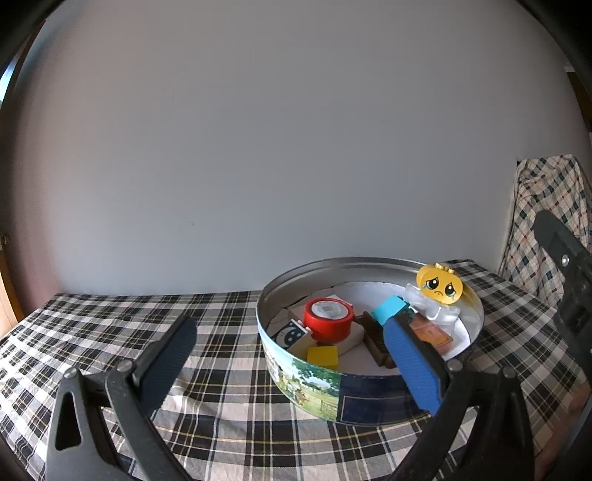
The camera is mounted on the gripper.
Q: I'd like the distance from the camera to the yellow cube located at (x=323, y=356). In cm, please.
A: 19.7 cm.
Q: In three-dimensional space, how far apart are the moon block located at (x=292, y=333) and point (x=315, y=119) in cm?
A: 34.9 cm.
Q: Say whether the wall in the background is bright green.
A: No, it isn't.
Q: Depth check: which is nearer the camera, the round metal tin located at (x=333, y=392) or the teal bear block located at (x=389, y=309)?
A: The round metal tin.
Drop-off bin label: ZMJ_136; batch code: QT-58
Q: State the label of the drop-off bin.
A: ZMJ_136
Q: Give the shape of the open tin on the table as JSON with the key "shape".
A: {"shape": "round"}
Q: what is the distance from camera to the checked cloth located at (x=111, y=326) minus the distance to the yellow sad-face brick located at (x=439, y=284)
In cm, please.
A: 8.8 cm.
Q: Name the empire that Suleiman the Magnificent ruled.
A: The Ottoman Empire
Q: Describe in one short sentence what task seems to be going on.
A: The gripper seems to be picking up small items from, or placing them in, a round tin.
